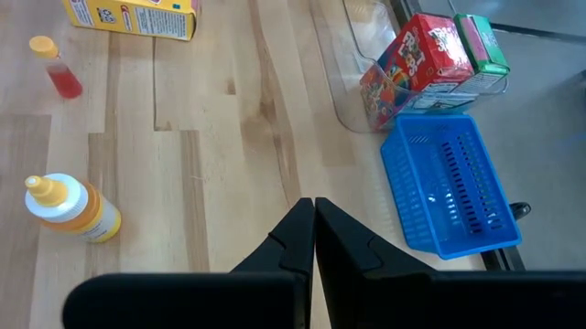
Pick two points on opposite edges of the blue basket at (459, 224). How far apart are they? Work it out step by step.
True span ~ 11.5 cm
Edge pixels: (394, 198), (494, 169)
Span in pixels = sqrt((494 - 394)**2 + (198 - 169)**2) = 104 px
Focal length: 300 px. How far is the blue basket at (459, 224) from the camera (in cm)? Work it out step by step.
Depth = focal length * true span / span in pixels = 300 * 11.5 / 104 = 33.2 cm
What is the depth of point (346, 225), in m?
0.081
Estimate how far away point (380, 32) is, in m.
0.457
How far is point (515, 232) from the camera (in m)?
0.310
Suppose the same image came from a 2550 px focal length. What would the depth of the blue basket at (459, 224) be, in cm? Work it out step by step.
Depth = focal length * true span / span in pixels = 2550 * 11.5 / 104 = 282.0 cm
